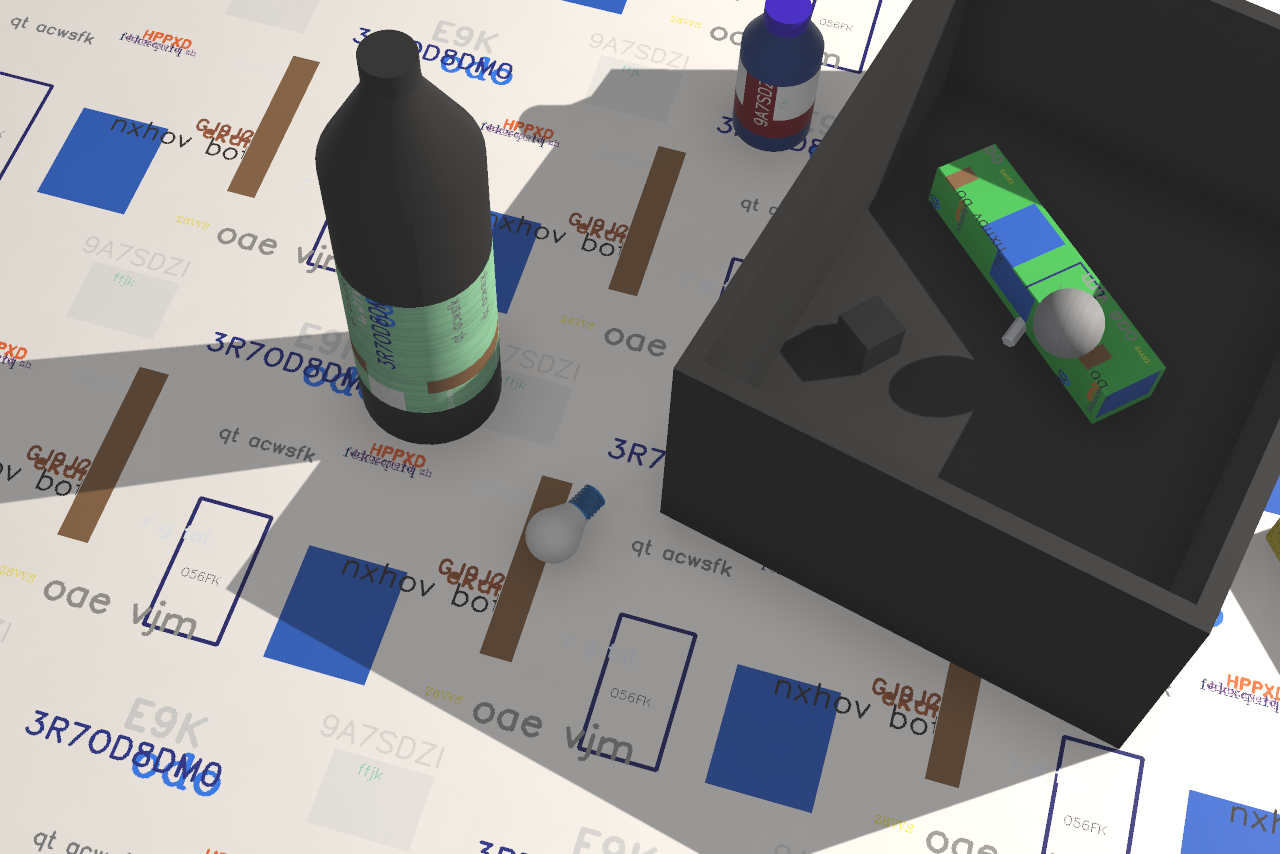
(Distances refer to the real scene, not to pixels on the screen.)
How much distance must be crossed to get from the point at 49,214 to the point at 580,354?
14.35 inches

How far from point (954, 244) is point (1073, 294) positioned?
12.8 cm

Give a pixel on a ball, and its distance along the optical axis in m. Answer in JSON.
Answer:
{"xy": [1068, 323], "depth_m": 1.087}

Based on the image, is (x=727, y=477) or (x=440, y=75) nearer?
(x=727, y=477)

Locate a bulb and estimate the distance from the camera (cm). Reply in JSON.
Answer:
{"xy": [562, 526], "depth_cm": 106.2}

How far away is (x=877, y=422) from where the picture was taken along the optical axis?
3.726 feet

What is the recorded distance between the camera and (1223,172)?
1198 mm

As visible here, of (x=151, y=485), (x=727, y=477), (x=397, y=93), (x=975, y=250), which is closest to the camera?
(x=397, y=93)

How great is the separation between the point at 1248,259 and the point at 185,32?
2.438 feet

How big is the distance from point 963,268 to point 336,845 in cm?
54.1

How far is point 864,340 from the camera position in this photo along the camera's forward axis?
1129 mm

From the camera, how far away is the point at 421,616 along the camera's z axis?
1066 mm

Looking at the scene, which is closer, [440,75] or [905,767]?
[905,767]

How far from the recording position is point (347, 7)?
1290 millimetres

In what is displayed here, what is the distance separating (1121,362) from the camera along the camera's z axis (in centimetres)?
112.0

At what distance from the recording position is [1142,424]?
1141 millimetres

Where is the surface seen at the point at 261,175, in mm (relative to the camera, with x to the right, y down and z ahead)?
(-253, -168, 1217)

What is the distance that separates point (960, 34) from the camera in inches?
48.10

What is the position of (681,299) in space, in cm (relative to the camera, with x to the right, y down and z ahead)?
(2.7, -8.3, 117.9)
